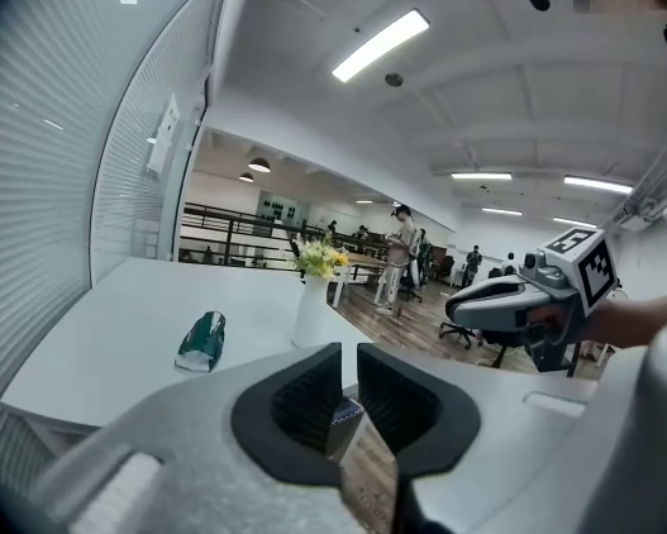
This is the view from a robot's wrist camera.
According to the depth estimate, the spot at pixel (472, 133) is 2.59 m from the camera.
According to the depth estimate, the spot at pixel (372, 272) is 4.61 m from the camera.
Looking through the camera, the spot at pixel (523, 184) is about 3.18 m away.
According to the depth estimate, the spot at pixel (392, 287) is 3.08 m from the camera.
